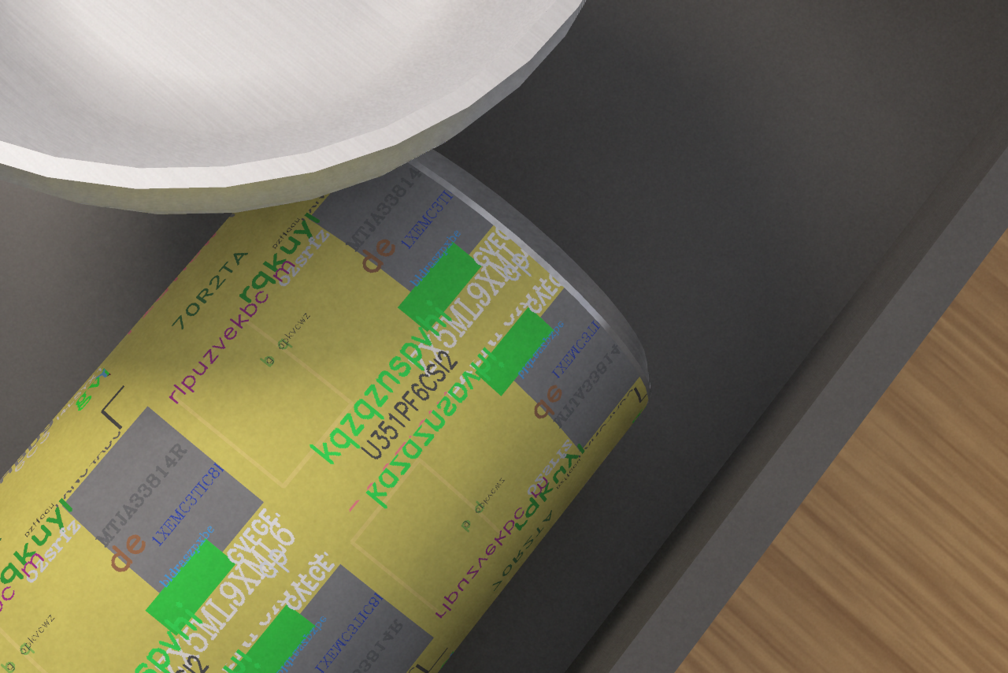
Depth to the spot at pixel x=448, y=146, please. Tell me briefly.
About 291 mm from the camera.

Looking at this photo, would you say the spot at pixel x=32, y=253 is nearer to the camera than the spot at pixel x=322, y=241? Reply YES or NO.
NO

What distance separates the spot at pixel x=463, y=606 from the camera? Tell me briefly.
Maybe 223 mm.

